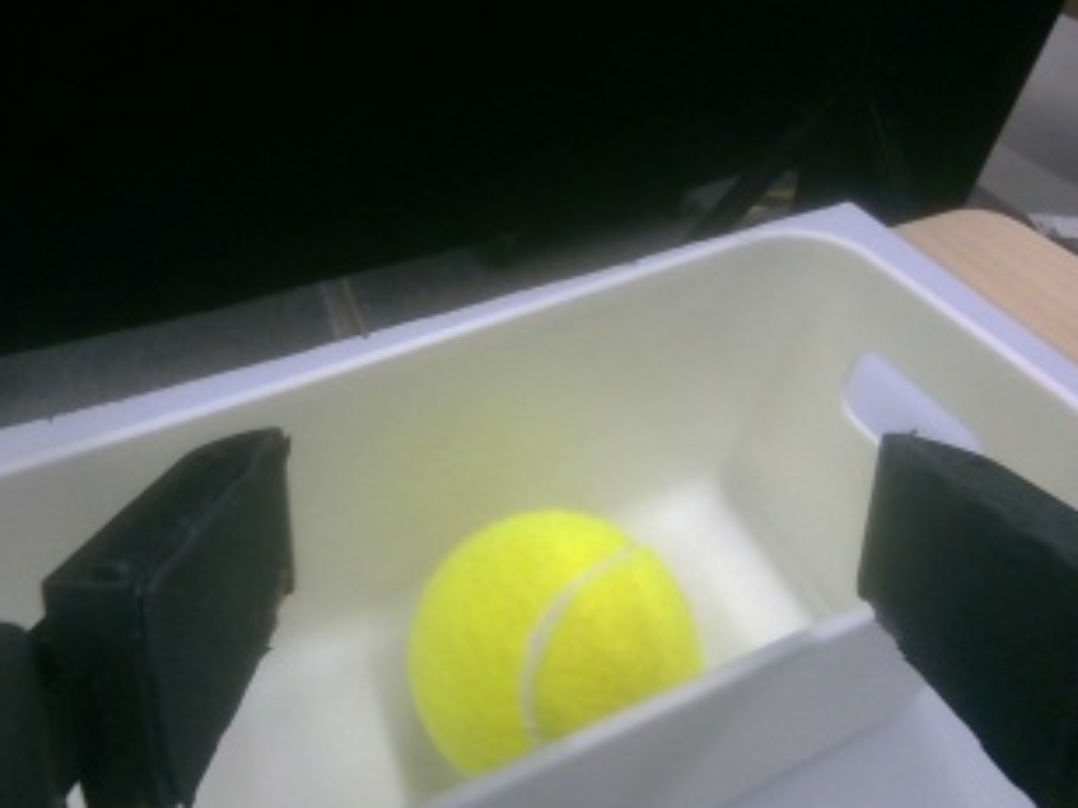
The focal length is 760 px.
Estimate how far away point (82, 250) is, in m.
1.095
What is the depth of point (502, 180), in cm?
120.6
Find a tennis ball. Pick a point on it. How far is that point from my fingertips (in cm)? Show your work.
Where the fingertips would meet: at (565, 477), depth ≈ 11.2 cm
Tennis ball: at (551, 638), depth ≈ 15.6 cm
Ahead = object depth - fingertip depth = 15.6 - 11.2 = 4.4 cm
Right of the fingertips ≈ 0.1 cm
Down from the fingertips ≈ 3.6 cm
Straight-line distance = sqrt(ahead^2 + right^2 + down^2) = sqrt(4.4^2 + 0.1^2 + 3.6^2) = 5.7 cm
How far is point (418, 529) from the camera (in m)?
0.202
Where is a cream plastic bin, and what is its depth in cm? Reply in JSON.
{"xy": [670, 393], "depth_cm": 21.3}
